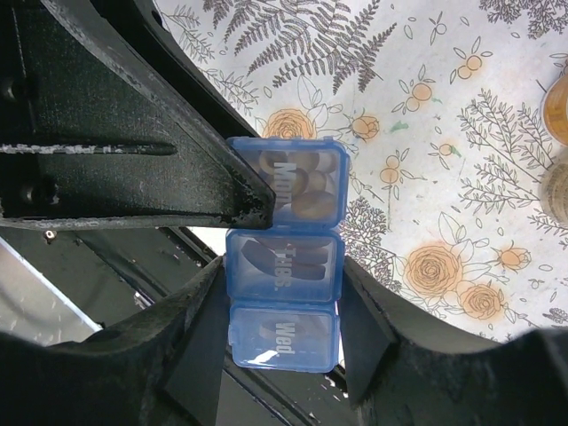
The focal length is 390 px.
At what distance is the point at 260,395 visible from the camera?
334mm

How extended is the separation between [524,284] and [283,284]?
0.225m

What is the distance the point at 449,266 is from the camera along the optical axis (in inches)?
11.01

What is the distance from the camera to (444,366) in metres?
0.051

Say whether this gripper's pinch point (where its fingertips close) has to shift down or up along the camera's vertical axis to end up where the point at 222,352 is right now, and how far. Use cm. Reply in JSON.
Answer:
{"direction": "down", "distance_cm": 2.8}

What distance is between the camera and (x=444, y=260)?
0.280 metres

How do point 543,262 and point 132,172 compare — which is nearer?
point 132,172

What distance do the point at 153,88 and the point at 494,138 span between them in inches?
9.27

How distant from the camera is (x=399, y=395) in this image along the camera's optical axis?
7.2cm

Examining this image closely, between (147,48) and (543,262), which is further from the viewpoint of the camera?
(543,262)

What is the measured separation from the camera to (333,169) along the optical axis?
4.64 inches

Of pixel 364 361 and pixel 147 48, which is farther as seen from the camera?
pixel 147 48

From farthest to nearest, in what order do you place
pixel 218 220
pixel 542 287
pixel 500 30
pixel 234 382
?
pixel 234 382, pixel 542 287, pixel 500 30, pixel 218 220

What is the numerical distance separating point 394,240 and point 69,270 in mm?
292

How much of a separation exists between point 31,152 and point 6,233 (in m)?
0.325

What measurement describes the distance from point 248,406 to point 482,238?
0.785ft

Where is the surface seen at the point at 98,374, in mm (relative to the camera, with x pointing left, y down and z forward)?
(24, 21, 49)

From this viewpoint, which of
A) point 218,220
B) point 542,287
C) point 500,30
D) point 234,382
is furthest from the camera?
point 234,382

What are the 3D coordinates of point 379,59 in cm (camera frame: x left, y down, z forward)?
(-6.6, -10.7, 26.7)

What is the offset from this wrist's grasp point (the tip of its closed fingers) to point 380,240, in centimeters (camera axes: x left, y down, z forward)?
(-7.2, 0.1, 13.9)

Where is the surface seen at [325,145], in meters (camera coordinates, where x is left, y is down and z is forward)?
(-0.013, -0.021, 0.118)

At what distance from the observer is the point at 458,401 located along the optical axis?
5.3cm

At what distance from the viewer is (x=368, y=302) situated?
0.099 meters

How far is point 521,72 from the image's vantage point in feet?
0.814

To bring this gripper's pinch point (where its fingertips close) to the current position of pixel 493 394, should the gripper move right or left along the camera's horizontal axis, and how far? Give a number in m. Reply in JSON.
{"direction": "right", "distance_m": 0.025}

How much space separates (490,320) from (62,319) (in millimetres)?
379

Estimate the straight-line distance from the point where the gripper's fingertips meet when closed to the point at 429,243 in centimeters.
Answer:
16.9
